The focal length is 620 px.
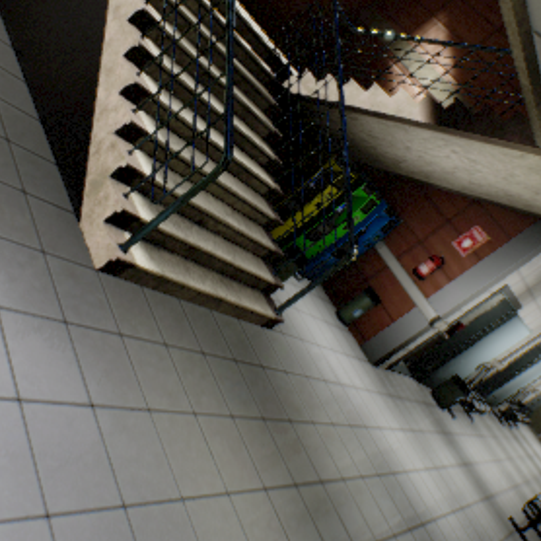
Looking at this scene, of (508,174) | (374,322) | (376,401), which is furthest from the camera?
(374,322)

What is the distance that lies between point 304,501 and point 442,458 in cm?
522

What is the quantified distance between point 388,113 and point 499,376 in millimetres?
11244

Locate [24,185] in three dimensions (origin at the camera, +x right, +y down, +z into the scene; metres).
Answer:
(-1.64, -0.57, 3.99)

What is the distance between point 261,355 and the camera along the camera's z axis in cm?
590

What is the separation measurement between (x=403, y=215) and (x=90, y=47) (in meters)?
6.01

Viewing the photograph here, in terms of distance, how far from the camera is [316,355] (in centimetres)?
739

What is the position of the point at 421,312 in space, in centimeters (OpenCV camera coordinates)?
(207, 48, 925)

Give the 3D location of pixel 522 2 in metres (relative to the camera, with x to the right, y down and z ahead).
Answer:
(1.67, -1.79, 4.00)

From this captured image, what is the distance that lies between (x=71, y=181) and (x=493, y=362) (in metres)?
11.3

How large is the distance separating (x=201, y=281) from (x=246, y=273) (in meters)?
0.85

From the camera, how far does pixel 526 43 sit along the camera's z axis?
4.45m

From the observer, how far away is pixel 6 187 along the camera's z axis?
3792 mm

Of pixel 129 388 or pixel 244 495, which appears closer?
pixel 129 388

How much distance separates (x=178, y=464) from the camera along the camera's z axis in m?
3.73

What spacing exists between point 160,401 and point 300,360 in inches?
118

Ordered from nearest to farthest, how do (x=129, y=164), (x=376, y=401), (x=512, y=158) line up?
(x=129, y=164)
(x=512, y=158)
(x=376, y=401)

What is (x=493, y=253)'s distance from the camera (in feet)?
29.5

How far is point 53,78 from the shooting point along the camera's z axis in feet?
16.4

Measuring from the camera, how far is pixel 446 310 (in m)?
9.13

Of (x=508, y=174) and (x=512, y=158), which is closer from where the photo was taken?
(x=512, y=158)

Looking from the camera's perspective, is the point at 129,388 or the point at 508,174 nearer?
the point at 129,388

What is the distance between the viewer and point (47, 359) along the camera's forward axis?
3226mm
